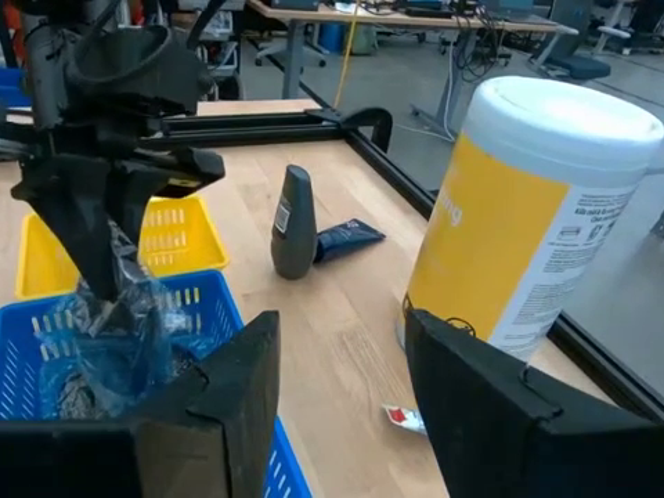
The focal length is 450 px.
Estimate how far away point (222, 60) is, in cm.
217.4
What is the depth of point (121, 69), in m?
0.234
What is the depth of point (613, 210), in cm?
25.6
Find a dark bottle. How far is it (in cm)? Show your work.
Pixel: (293, 228)
Opposite edges: (274, 222), (314, 222)
Apparent span = 314 - 274 = 40 px
Actual span ≈ 3.6 cm
Distance = focal length · actual span / apparent span = 450 · 3.6 / 40 = 40.5 cm
